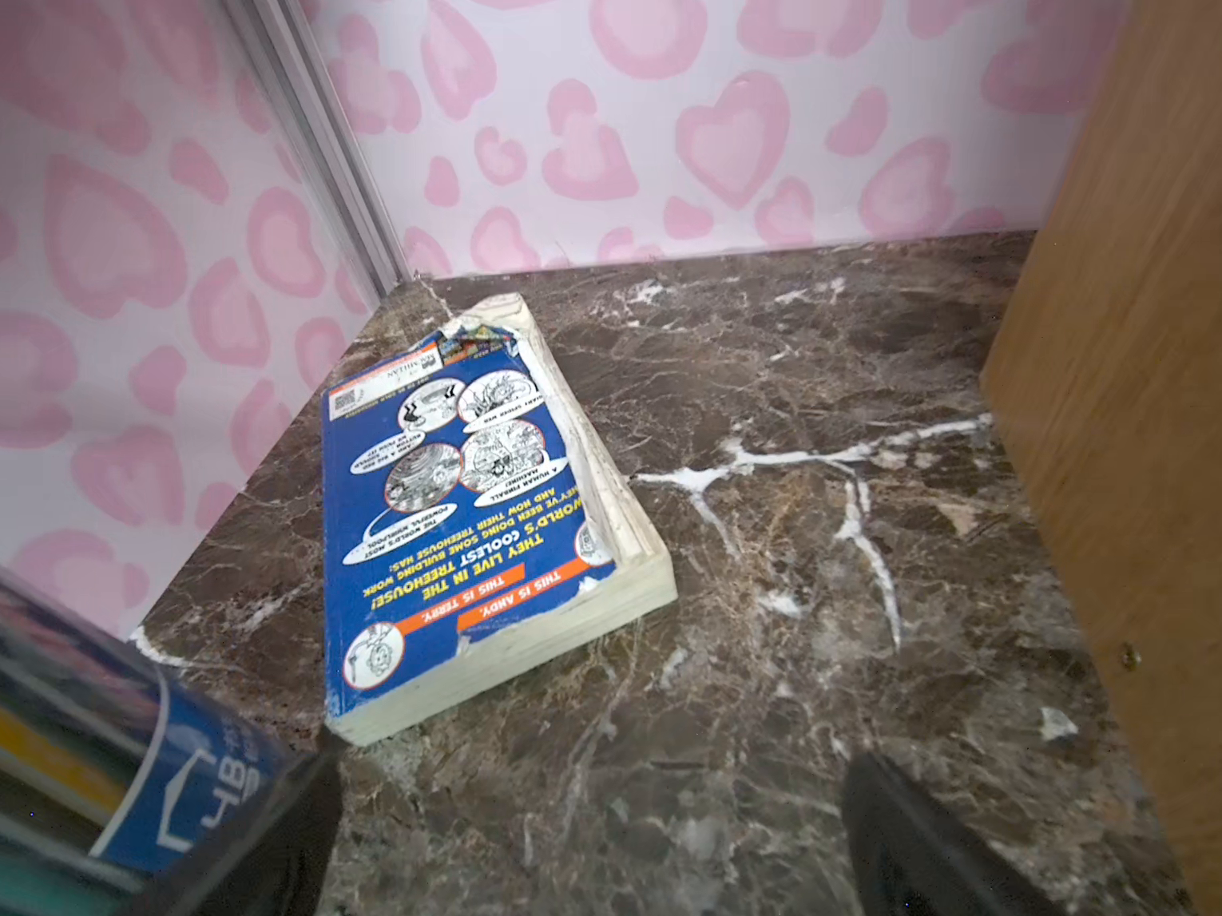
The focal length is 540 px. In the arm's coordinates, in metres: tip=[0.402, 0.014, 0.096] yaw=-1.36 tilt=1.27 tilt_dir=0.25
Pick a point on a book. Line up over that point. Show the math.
Book: pixel (496, 553)
Spot straight below the gripper: (630, 890)
Gap right in the image: about -0.043 m
Gap up in the image: about 0.096 m
Image right, in the arm's axes = (cos(yaw), sin(yaw)) = (cos(-1.36), sin(-1.36)) = (0.209, -0.978)
Image up, in the arm's axes = (-sin(yaw), cos(yaw)) = (0.978, 0.209)
Move = gap right * image right + gap up * image up = -0.043 * (0.209, -0.978) + 0.096 * (0.978, 0.209) = (0.085, 0.062) m
New position = tip + move = (0.402, 0.014) + (0.085, 0.062) = (0.487, 0.076) m
Distance to move = sqrt(0.085^2 + 0.062^2) = 0.105 m
Lined up before moving (within 0.02 m)? 0.105 >= 0.02, so no
